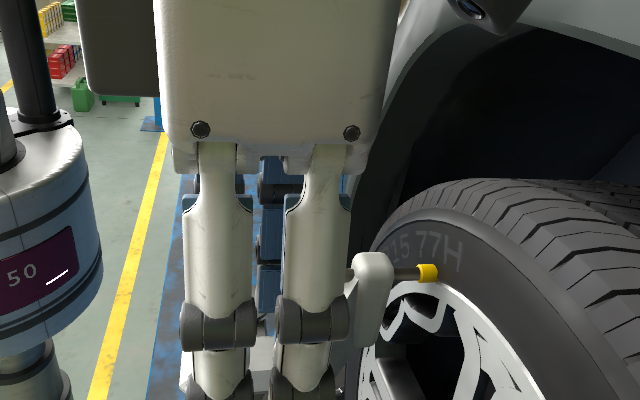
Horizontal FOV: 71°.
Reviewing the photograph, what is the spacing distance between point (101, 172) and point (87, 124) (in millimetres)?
830

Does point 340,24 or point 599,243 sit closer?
point 340,24

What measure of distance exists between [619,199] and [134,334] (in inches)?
81.57

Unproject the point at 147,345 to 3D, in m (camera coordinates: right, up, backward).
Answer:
(-0.745, -0.629, -1.957)

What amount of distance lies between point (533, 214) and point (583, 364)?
0.288 feet

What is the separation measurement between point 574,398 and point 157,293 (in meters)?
2.230

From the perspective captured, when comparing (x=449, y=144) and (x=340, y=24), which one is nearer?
(x=340, y=24)

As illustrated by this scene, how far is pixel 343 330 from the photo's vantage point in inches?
5.33

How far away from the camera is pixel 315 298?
0.431ft

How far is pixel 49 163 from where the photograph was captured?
0.639 meters

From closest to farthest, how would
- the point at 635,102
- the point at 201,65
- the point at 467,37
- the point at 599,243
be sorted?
1. the point at 201,65
2. the point at 599,243
3. the point at 467,37
4. the point at 635,102

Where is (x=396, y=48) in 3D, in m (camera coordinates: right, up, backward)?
(0.078, 0.154, -0.460)

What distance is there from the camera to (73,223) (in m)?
0.674

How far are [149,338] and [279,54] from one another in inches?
83.90

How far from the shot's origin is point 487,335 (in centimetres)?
29.6

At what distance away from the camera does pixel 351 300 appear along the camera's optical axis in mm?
350

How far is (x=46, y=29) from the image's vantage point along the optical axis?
3.850 metres

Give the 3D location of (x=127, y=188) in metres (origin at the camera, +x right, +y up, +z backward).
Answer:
(-1.260, 0.075, -2.966)

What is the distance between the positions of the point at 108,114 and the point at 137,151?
760 millimetres

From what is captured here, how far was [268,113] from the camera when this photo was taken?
0.102m

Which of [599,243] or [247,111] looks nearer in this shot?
[247,111]

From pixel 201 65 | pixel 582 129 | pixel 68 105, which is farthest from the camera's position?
pixel 68 105

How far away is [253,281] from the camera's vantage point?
1034mm
